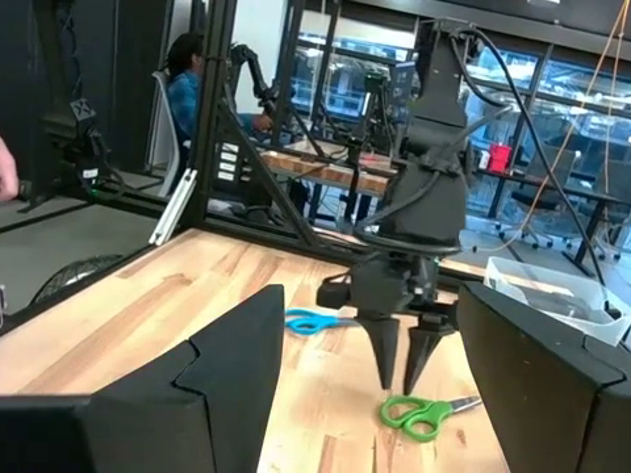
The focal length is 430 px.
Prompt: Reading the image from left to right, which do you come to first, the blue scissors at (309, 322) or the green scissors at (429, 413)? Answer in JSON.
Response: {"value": "the blue scissors"}

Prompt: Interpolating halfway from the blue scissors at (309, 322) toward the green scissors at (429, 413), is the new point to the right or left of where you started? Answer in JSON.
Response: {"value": "right"}

